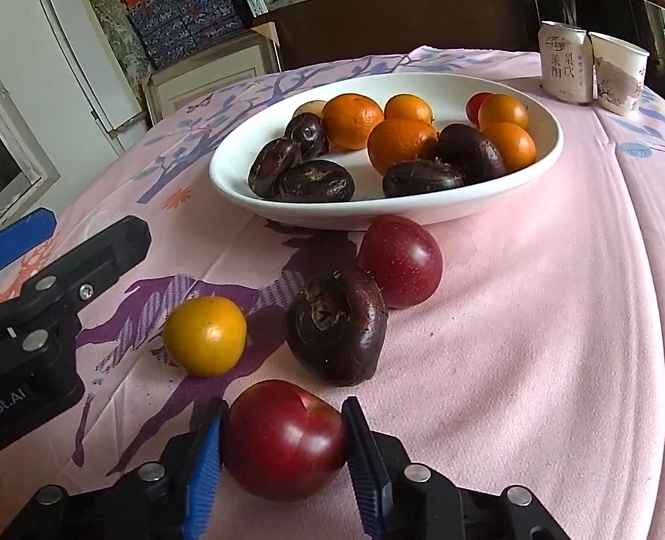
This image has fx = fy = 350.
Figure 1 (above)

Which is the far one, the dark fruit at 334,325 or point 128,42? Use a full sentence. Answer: Comparing how far the dark fruit at 334,325 and point 128,42 are from the camera, the farther is point 128,42.
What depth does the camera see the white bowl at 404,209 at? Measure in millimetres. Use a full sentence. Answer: From the viewpoint of this photo, the white bowl at 404,209 is 148 millimeters away.
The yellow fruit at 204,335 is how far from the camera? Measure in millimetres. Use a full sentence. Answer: Judging by eye, the yellow fruit at 204,335 is 135 millimeters from the camera.
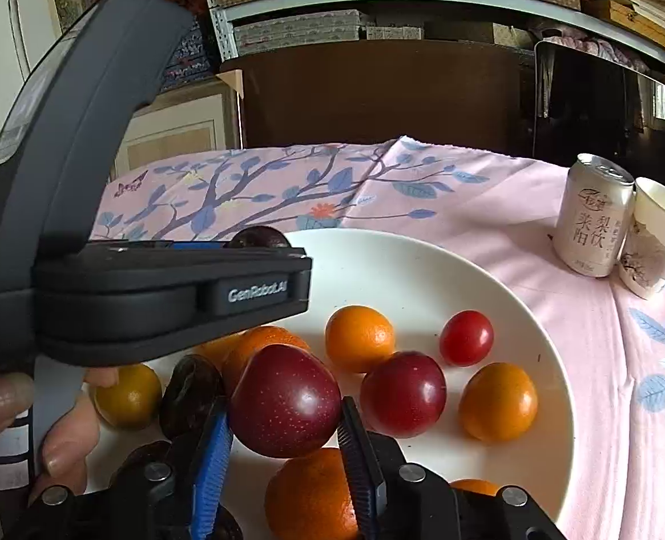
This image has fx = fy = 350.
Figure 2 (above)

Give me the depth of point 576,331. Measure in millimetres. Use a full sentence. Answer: Point 576,331 lies at roughly 199 millimeters from the camera.
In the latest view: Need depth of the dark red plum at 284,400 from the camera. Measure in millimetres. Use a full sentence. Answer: The dark red plum at 284,400 has a depth from the camera of 99 millimeters.
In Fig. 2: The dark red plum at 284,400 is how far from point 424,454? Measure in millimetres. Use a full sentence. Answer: Point 424,454 and the dark red plum at 284,400 are 89 millimeters apart.
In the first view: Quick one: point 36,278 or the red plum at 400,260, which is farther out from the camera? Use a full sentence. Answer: As for the red plum at 400,260 and point 36,278, the farther away is the red plum at 400,260.
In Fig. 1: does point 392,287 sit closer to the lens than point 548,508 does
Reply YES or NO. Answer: NO
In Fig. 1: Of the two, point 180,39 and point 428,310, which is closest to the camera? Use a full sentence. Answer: From the camera's viewpoint, the closer of point 180,39 and point 428,310 is point 428,310.
